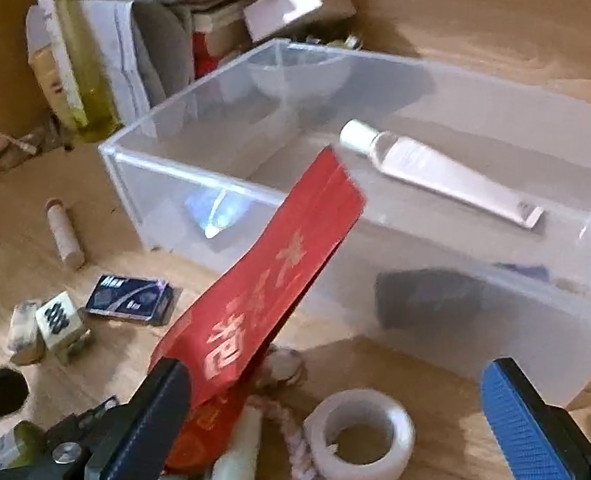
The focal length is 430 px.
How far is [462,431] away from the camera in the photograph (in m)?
0.157

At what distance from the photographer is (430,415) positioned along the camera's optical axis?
0.165 meters

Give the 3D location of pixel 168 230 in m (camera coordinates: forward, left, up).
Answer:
(0.237, 0.072, 0.006)

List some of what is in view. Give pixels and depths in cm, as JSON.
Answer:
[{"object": "tape roll", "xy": [361, 440], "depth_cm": 16.2}, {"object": "white tube", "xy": [439, 171], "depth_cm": 26.4}, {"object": "red packet", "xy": [265, 289], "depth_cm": 12.8}, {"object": "dark tube", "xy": [432, 296], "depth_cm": 14.7}]

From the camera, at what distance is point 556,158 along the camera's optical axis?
0.232 m

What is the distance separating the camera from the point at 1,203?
1.134 ft

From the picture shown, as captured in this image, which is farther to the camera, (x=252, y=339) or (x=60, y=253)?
(x=60, y=253)

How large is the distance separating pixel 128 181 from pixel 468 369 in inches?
7.62

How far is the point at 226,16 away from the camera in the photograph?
333 mm

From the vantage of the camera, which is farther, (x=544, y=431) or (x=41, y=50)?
(x=41, y=50)

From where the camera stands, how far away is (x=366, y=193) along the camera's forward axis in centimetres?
27.5

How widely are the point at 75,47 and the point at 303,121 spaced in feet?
0.754

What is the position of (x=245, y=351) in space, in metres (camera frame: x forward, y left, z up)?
(0.127, 0.016, -0.034)

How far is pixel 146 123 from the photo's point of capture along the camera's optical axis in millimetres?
229

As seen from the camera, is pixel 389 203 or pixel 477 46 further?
pixel 477 46

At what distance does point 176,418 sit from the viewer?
0.099m

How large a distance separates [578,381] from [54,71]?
18.79 inches

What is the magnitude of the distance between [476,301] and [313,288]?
7.8 centimetres
